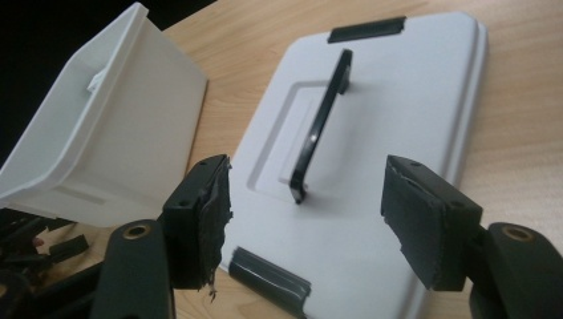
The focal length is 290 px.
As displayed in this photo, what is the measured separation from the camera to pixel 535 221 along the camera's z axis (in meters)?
0.155

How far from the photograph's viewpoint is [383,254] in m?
0.162

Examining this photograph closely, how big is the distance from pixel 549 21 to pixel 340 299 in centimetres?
23.4

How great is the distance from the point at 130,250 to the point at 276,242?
0.150 meters

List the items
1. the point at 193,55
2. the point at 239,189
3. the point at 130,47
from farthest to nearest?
the point at 193,55 → the point at 130,47 → the point at 239,189

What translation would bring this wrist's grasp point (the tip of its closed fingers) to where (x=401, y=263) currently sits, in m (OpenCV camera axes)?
(0.057, 0.050, 0.043)

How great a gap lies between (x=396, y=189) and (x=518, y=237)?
33 millimetres

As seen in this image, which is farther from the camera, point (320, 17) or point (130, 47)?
point (320, 17)

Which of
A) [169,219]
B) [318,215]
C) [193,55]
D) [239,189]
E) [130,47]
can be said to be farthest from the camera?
[193,55]

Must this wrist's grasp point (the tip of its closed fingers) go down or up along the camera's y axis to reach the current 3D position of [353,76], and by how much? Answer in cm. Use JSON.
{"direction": "up", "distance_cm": 7.4}

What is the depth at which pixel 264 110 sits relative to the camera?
278mm

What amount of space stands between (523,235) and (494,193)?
0.425ft

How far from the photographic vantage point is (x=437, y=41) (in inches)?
8.12

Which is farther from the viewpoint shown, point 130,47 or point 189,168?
point 189,168

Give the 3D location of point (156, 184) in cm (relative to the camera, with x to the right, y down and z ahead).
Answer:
(-13.3, 2.7, 30.7)

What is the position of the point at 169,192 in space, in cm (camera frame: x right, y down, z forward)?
(-12.4, 3.7, 32.0)

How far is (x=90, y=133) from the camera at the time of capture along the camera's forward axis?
0.249 m

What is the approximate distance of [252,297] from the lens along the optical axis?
22.7cm

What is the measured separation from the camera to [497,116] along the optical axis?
189 mm

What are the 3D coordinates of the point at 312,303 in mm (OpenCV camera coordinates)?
(19, 86, 170)

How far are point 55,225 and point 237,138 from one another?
32.8 centimetres

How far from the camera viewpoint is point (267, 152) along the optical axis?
256 mm

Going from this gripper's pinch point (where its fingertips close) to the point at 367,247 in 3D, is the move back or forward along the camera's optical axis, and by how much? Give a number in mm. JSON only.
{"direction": "forward", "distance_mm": 56}

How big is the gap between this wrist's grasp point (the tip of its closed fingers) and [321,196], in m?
0.092

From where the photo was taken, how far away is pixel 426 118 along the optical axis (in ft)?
0.607

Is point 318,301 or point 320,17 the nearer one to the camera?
point 318,301

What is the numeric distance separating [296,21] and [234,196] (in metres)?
0.250
